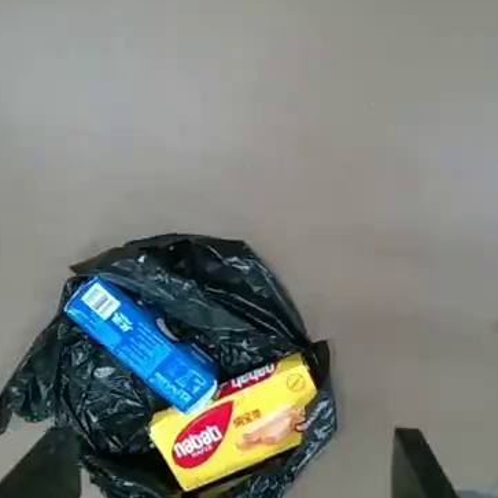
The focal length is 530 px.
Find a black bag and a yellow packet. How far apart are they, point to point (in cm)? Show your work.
Black bag: pixel (121, 401), depth ≈ 64.8 cm
Yellow packet: pixel (235, 425), depth ≈ 62.0 cm
Offset across the image ≈ 14.2 cm
Depth offset = 64.8 - 62.0 = 2.8 cm
Total distance = sqrt(offset across the image^2 + depth offset^2) = sqrt(14.2^2 + 2.8^2) = 14.5 cm
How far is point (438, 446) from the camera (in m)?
0.661
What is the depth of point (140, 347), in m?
0.575
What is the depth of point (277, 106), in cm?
58.4
